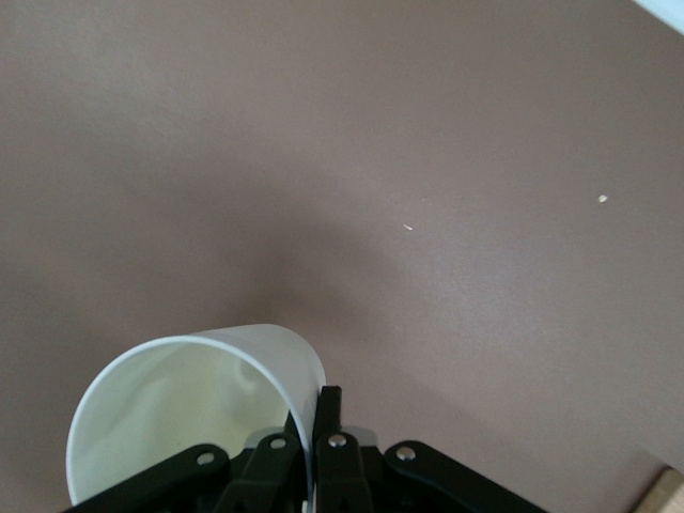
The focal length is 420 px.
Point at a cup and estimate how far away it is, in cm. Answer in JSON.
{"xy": [217, 387], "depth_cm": 19.1}
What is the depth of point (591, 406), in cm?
26.8
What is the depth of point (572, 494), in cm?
26.9
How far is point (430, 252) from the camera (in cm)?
27.1
